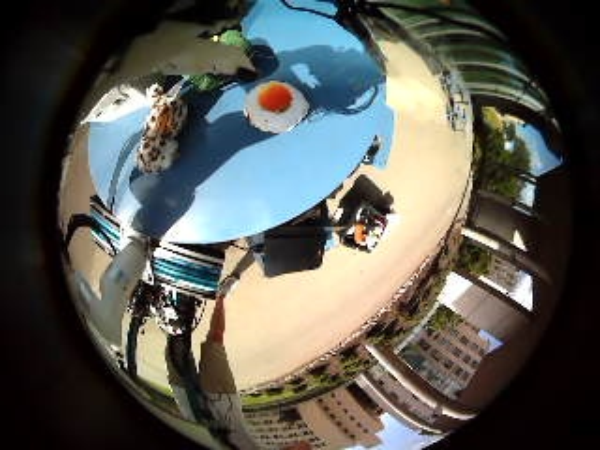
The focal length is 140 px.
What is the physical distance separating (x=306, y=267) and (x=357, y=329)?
402.9 centimetres

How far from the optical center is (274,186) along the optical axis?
1.062ft

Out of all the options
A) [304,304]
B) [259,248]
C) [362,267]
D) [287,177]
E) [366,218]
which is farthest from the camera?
[362,267]

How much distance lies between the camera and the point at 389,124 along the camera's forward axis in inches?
30.96

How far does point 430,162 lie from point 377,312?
160.26 inches

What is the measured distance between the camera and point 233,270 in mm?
1115

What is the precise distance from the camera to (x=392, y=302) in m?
3.362

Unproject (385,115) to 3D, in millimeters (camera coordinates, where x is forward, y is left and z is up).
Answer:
(751, -467, 596)

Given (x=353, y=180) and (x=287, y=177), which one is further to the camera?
(x=353, y=180)

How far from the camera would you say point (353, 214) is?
1118mm

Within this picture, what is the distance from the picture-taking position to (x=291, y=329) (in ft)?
5.862

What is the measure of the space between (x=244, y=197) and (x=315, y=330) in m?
2.991

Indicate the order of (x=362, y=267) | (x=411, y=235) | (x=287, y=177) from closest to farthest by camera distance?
(x=287, y=177) → (x=362, y=267) → (x=411, y=235)

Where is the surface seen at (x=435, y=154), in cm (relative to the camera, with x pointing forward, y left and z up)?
(224.6, -257.2, 110.2)

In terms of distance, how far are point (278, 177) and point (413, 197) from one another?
8.327ft

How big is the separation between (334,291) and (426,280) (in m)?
4.592

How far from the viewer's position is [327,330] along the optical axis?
2311 mm

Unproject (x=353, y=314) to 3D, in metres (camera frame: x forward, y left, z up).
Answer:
(2.511, -0.858, -2.293)

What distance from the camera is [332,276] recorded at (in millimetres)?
1740

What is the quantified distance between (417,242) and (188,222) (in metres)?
3.867

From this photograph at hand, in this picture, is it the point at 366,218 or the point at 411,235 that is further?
the point at 411,235

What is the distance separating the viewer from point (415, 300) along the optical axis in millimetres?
3727

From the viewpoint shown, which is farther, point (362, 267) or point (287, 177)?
point (362, 267)
